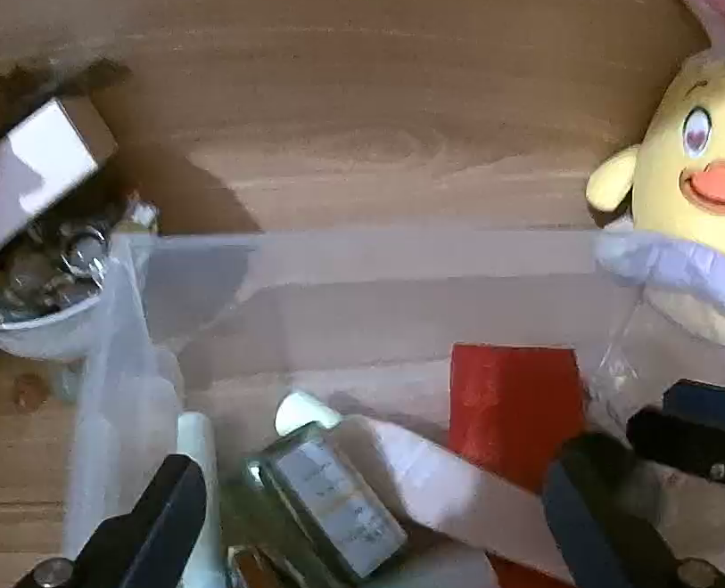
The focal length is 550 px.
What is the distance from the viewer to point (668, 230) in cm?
27.7

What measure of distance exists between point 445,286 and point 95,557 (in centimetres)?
18.8

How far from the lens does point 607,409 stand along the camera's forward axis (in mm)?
246

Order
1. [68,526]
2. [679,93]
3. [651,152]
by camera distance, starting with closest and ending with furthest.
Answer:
[68,526], [679,93], [651,152]

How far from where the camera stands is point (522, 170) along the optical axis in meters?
0.343

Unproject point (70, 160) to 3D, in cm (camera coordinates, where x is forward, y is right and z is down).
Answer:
(18.9, -11.4, -5.3)

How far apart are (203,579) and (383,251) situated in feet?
0.454

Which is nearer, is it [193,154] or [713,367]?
[713,367]

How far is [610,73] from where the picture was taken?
30.7cm

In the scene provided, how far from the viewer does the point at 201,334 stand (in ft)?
0.750

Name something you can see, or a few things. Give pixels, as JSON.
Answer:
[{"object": "glass bottle", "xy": [328, 502]}, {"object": "white tube", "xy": [207, 547]}]

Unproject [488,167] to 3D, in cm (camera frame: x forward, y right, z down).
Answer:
(33.4, 7.9, -8.1)

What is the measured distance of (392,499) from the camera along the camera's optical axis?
0.177m

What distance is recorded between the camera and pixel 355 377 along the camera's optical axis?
255 millimetres

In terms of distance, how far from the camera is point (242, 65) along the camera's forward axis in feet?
0.838

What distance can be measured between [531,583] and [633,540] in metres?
0.095

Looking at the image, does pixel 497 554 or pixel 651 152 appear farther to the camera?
pixel 651 152

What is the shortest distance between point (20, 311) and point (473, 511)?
0.622 feet
